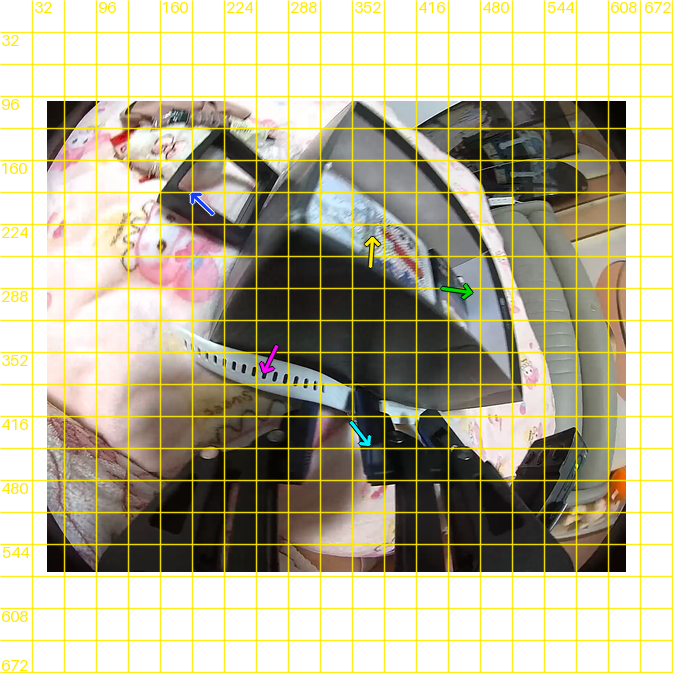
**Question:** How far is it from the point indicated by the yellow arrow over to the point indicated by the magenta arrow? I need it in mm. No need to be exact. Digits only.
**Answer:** 141

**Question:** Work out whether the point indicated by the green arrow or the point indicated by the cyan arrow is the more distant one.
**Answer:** point indicated by the green arrow

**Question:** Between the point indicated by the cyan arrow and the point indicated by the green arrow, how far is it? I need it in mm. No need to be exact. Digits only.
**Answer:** 348

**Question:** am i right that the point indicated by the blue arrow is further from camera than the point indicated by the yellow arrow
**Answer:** No

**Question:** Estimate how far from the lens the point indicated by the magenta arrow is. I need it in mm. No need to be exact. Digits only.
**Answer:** 110

